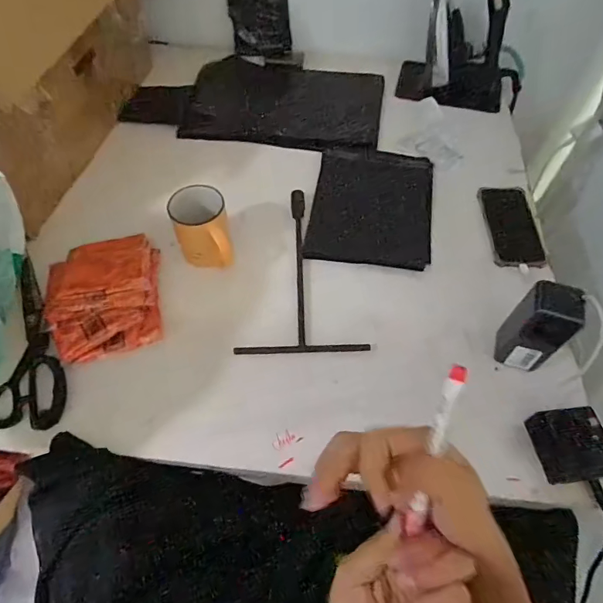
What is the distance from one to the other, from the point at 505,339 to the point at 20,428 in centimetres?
60.8

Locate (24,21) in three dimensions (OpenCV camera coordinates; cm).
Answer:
(-40.0, -40.4, 62.1)

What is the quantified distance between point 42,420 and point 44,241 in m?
0.300

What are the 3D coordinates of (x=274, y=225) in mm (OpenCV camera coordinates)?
(-44, -123, 696)

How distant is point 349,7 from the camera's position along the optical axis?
931 mm

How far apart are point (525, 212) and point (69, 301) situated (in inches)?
27.97

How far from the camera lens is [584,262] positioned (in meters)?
0.937

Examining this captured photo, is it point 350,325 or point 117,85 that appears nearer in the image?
point 350,325

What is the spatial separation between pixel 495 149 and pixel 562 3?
1.050ft

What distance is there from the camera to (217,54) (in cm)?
104.2

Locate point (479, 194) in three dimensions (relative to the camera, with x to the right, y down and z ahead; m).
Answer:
(0.307, -0.184, 0.742)

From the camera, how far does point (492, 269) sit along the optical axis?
654mm

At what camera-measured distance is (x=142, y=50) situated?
0.881m

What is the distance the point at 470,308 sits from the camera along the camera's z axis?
22.82 inches

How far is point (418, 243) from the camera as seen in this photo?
2.197ft

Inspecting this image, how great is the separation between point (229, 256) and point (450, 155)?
18.63 inches

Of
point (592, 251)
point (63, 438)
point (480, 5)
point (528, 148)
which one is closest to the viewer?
point (63, 438)

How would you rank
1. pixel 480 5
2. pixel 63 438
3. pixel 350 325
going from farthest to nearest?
pixel 480 5 → pixel 350 325 → pixel 63 438

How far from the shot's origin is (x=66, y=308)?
0.565m

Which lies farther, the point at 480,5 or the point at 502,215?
the point at 480,5

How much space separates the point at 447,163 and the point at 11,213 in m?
0.686

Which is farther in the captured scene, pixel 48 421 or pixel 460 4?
pixel 460 4

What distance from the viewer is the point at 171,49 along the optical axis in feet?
3.397
